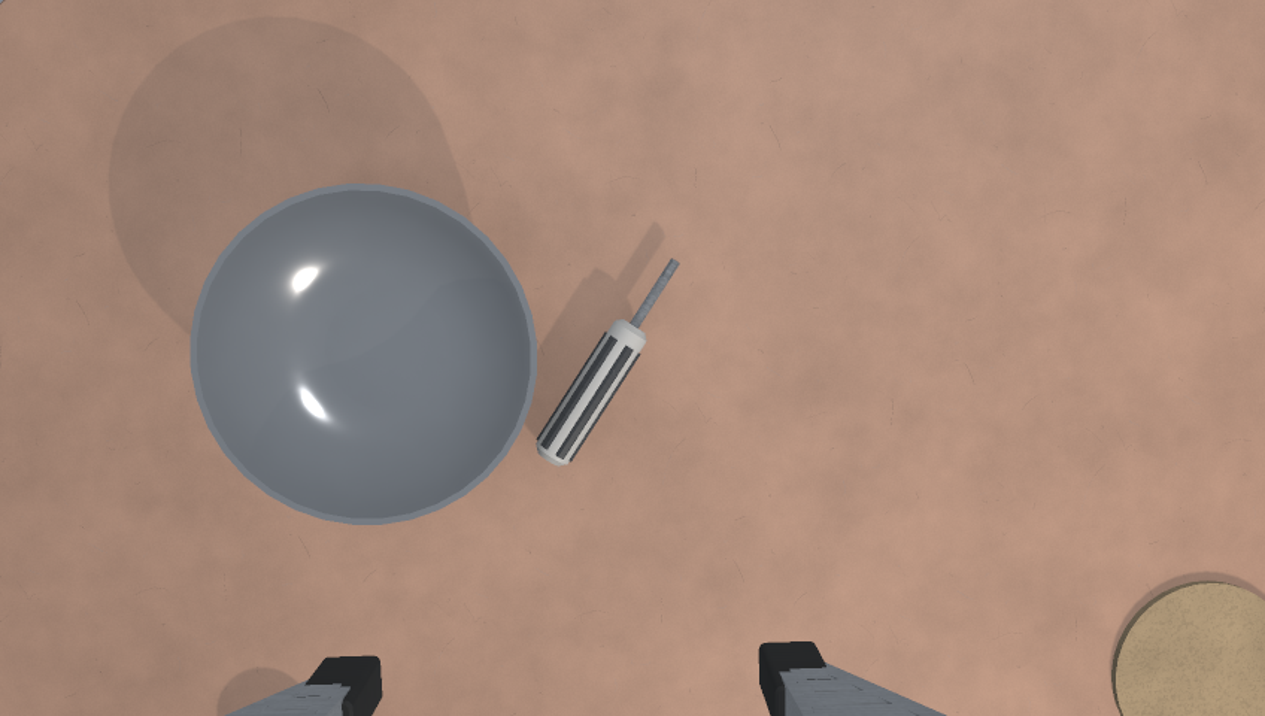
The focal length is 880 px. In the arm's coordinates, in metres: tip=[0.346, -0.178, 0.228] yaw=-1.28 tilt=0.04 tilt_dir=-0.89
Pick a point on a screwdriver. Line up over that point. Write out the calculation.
Screwdriver: pixel (597, 382)
Going straight down, the gripper lands at: (582, 417)
Offset right in the picture ≈ 0.008 m
Offset up in the picture ≈ 0.016 m
Picture right, in the arm's axes = (cos(yaw), sin(yaw)) = (cos(-1.28), sin(-1.28)) = (0.287, -0.958)
Picture up, in the arm's axes = (-sin(yaw), cos(yaw)) = (0.958, 0.287)
Move = offset right × picture right + offset up × picture up = 0.008 × (0.287, -0.958) + 0.016 × (0.958, 0.287) = (0.018, -0.003) m
Goal = tip + move = (0.346, -0.178) + (0.018, -0.003) = (0.364, -0.181) m
Distance to move = √(0.018² + (-0.003)²) = 0.018 m
Lined up to begin with (within 0.02 m)? 0.018 < 0.02, so yes
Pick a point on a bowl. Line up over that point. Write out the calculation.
Bowl: pixel (363, 354)
Going straight down, the gripper lands at: (582, 417)
Offset right in the picture ≈ -0.109 m
Offset up in the picture ≈ 0.033 m
Picture right, in the arm's axes = (cos(yaw), sin(yaw)) = (cos(-1.28), sin(-1.28)) = (0.287, -0.958)
Picture up, in the arm's axes = (-sin(yaw), cos(yaw)) = (0.958, 0.287)
Move = offset right × picture right + offset up × picture up = -0.109 × (0.287, -0.958) + 0.033 × (0.958, 0.287) = (0.000, 0.114) m
Goal = tip + move = (0.346, -0.178) + (0.000, 0.114) = (0.346, -0.064) m
Distance to move = √(0.000² + 0.114²) = 0.114 m
Lined up to begin with (within 0.02 m)? 0.114 ≥ 0.02, so no
